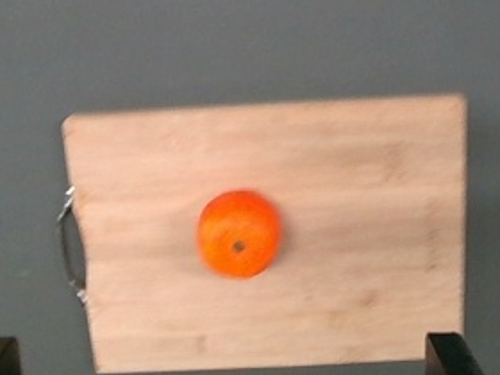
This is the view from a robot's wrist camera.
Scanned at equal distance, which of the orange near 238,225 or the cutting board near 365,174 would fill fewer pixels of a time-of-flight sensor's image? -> the orange
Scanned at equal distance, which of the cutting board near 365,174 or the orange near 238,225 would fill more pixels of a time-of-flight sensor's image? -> the cutting board
